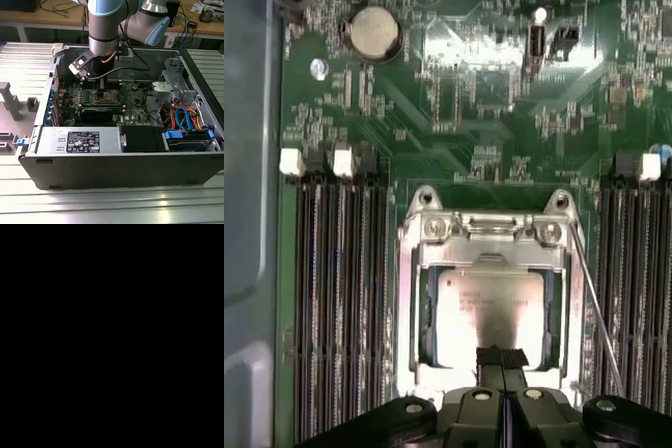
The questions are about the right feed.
Measure the width of the coin battery @ (x=375, y=34) from the image. (in cm)
=> About 2.2 cm.
distance from the coin battery @ (x=375, y=34) to the silver cpu cover @ (x=416, y=298), in cm?
=> About 10.8 cm.
How far off is the coin battery @ (x=375, y=34) from whoever took this picture, in cm?
=> About 16.4 cm.
